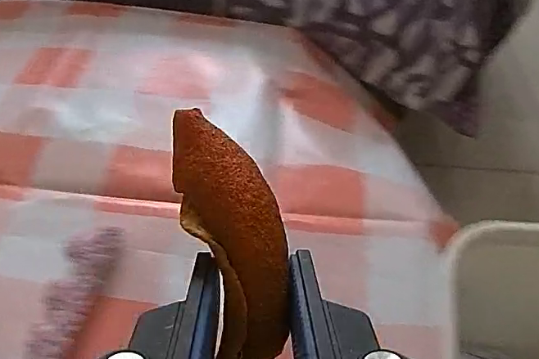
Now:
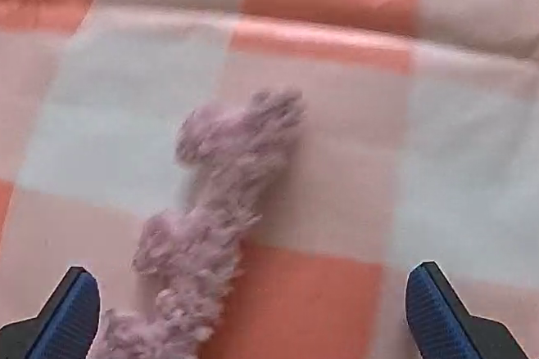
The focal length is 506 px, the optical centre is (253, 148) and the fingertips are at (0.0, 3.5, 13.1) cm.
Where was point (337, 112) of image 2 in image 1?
[142, 237]
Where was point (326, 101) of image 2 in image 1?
[137, 233]
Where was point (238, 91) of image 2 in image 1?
[95, 227]
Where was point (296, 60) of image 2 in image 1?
[126, 215]
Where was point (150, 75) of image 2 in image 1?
[55, 222]
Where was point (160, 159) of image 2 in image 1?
[58, 259]
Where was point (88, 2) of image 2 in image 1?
[26, 186]
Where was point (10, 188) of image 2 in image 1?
out of view
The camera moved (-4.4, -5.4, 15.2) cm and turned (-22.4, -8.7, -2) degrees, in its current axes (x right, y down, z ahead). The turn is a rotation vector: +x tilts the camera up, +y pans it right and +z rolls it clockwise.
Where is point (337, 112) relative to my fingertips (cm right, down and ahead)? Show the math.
In image 1: (142, 237)
Lens distortion: small
With the camera's turn undone = (142, 237) rotated by (22.4, 8.7, 2) degrees = (221, 34)
Disparity in x = 221 - 337 = -116 px
Pixels from centre = 221 - 253 = -32 px
Depth = (focal length * move right - pixels from centre * move ahead) / disparity = (506 * (-4.4) - (-32) * 15.2) / (-116) = (-2226.4 - (-486.4)) / (-116) = -1740 / (-116) = 15.0 cm
Right of the camera = (x - centre x) * depth / focal length = (337 - 253) * 15.0 / 506 = 2.5 cm
Down from the camera = (y - centre y) * depth / focal length = (112 - 148) * 15.0 / 506 = -1.1 cm
Offset = (right, down, depth) - fingertips = (2.5, -1.1, 15.0) - (0.0, 3.5, 13.1) = (2.5, -4.6, 1.9) cm
Would closing now pinch that exact spot? no
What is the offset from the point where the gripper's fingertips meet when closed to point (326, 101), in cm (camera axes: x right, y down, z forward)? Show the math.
In image 1: (137, 233)
Lens distortion: small
With the camera's turn undone = (137, 233) rotated by (22.4, 8.7, 2) degrees = (216, 30)
Disparity in x = 216 - 326 = -110 px
Pixels from centre = 216 - 253 = -37 px
Depth = (focal length * move right - pixels from centre * move ahead) / disparity = (506 * (-4.4) - (-37) * 15.2) / (-110) = (-2226.4 - (-562.4)) / (-110) = -1664 / (-110) = 15.1 cm
Right of the camera = (x - centre x) * depth / focal length = (326 - 253) * 15.1 / 506 = 2.2 cm
Down from the camera = (y - centre y) * depth / focal length = (101 - 148) * 15.1 / 506 = -1.4 cm
Offset = (right, down, depth) - fingertips = (2.2, -1.4, 15.1) - (0.0, 3.5, 13.1) = (2.2, -4.9, 2.0) cm
Would closing now pinch that exact spot? no
